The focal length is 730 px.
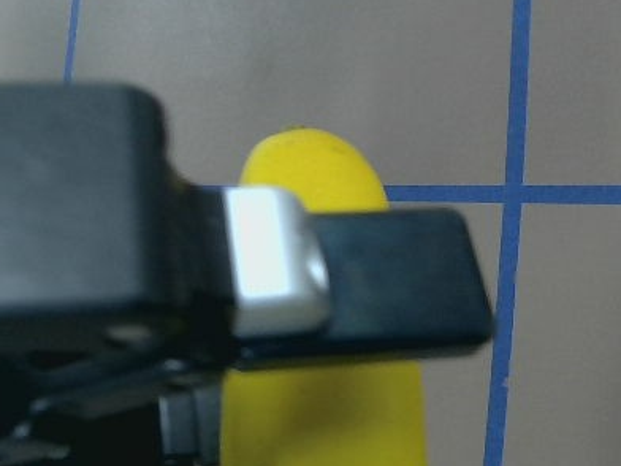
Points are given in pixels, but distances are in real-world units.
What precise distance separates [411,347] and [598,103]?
34.1 cm

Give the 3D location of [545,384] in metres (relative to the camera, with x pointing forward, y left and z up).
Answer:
(0.396, -0.123, -0.080)

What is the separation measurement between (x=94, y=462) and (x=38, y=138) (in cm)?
8.8

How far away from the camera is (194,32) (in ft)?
1.84

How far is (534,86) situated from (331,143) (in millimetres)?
302

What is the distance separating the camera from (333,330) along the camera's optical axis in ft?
0.30

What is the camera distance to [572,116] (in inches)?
15.86

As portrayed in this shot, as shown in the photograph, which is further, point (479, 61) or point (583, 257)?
point (479, 61)

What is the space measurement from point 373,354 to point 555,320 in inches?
12.86

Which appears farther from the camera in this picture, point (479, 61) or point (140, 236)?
point (479, 61)

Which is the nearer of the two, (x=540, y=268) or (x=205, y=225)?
(x=205, y=225)

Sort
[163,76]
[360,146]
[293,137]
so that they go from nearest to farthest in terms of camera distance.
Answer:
[293,137]
[360,146]
[163,76]

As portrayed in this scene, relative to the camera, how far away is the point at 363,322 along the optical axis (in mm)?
94

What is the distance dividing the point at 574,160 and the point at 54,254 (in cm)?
37.2

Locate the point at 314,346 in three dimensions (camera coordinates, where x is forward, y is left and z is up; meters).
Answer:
(0.092, 0.000, -0.014)

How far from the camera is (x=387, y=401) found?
0.400 feet

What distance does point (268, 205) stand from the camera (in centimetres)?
9.3

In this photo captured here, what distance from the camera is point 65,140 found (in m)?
0.07

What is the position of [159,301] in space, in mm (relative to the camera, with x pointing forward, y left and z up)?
(71, 15, -7)

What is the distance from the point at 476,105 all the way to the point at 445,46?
1.69 inches

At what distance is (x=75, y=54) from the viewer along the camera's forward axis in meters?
0.64

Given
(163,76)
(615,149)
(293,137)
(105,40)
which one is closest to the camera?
(293,137)

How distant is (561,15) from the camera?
16.20 inches
